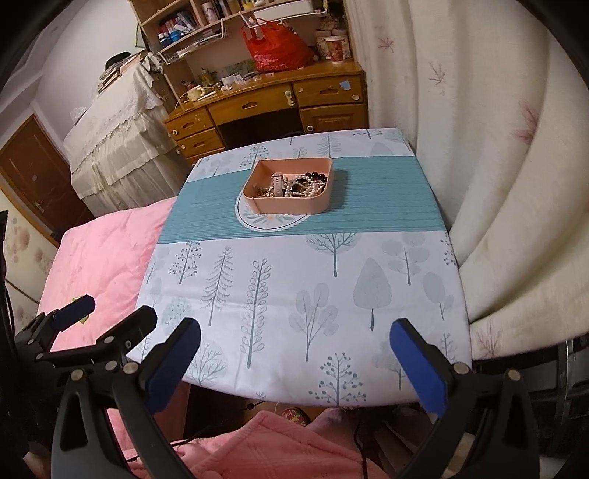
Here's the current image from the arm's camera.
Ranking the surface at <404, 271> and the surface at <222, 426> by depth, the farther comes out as the surface at <222, 426>.
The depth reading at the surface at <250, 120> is 1247 mm.
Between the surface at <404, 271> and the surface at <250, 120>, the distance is 1356 mm.
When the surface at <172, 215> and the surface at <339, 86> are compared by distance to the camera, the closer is the surface at <172, 215>.
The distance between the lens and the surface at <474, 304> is 249 mm.
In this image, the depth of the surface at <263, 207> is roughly 449 mm.
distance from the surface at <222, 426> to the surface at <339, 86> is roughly 1713 mm
